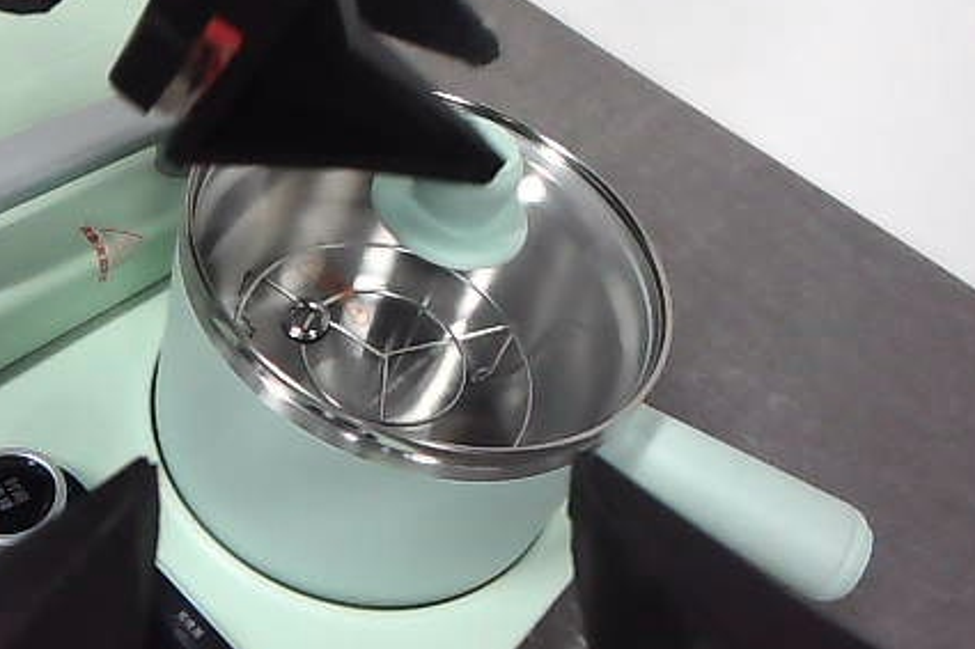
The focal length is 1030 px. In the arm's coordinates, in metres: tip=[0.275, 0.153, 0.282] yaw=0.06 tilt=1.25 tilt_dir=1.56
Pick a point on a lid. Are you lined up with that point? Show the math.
Lid: pixel (425, 301)
Spot straight below the gripper: below the picture
Error right in the picture: about 0.055 m
Error up in the picture: about 0.200 m
Picture right, in the arm's axes = (cos(yaw), sin(yaw)) = (cos(0.06), sin(0.06)) = (0.998, 0.060)
Picture up, in the arm's axes = (-sin(yaw), cos(yaw)) = (-0.060, 0.998)
Move = error right * picture right + error up * picture up = 0.055 * (0.998, 0.060) + 0.200 * (-0.060, 0.998) = (0.043, 0.203) m
Target = tip + move = (0.275, 0.153) + (0.043, 0.203) = (0.318, 0.356) m
Length of the move = sqrt(0.043^2 + 0.203^2) = 0.208 m
Lined up (within 0.02 m)? 0.208 >= 0.02, so no
